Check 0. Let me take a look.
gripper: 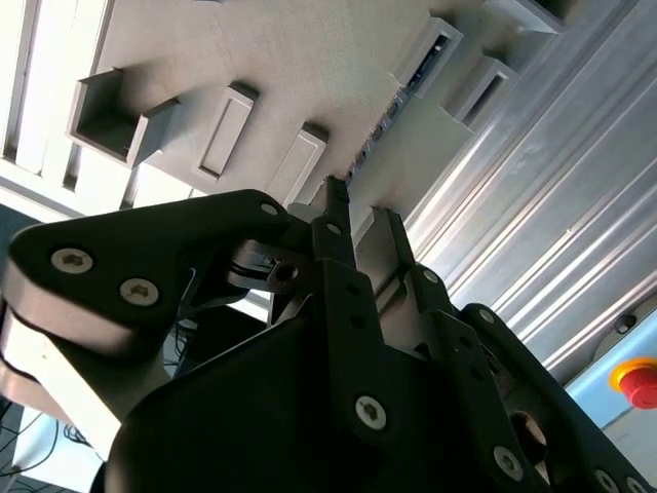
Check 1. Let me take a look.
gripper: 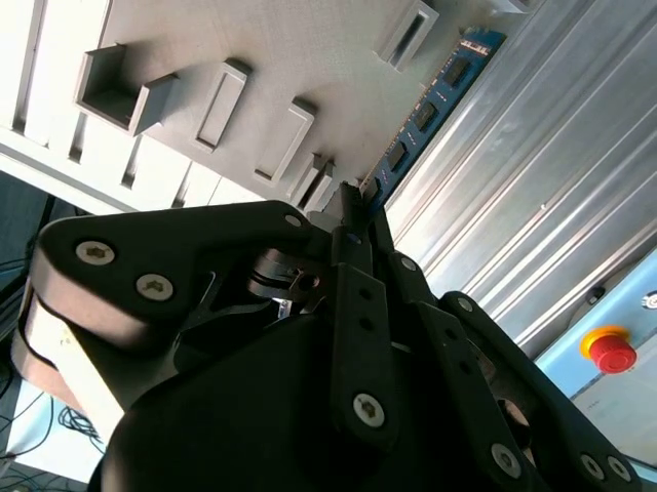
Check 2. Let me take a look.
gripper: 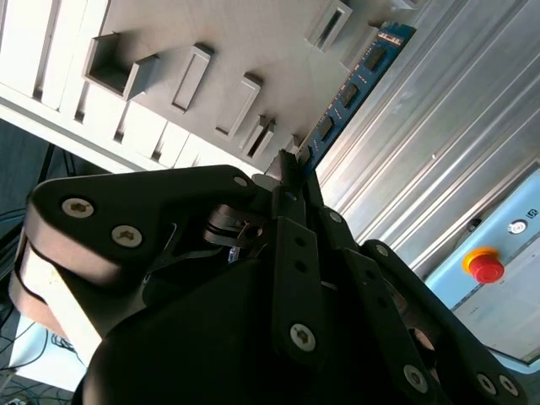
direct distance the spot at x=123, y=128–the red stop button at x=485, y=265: 38.0 cm
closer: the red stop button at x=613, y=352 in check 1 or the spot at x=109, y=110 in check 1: the spot at x=109, y=110 in check 1
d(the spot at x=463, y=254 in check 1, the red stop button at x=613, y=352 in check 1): 13.0 cm
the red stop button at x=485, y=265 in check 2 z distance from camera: 32.6 cm
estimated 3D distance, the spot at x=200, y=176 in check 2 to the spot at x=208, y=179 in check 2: 0.3 cm
